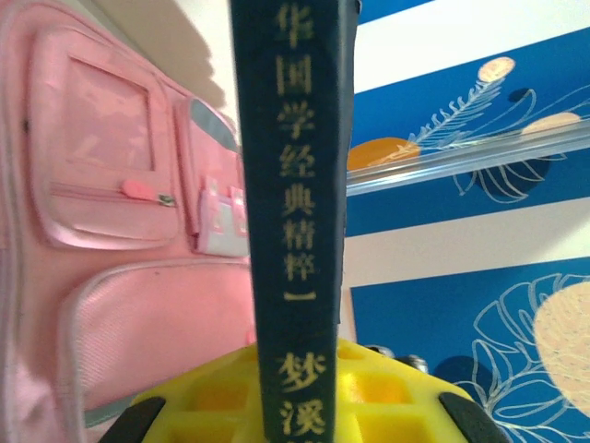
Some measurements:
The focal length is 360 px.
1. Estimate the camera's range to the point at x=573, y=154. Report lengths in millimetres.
Relative to the camera, the point at x=573, y=154 sits at a depth of 701mm.
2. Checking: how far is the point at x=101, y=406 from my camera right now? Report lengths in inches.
The distance from the camera to the point at x=101, y=406 is 9in.
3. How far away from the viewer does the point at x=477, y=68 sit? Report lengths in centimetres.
Along the camera's viewing axis, the point at x=477, y=68 is 54cm out.
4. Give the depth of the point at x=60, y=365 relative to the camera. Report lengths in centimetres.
From where the picture was taken, the point at x=60, y=365 is about 21cm away.
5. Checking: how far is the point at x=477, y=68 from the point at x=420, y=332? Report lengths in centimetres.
A straight line from the point at x=477, y=68 to the point at x=420, y=332 would be 47cm long.
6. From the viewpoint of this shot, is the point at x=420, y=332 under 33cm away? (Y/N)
N.
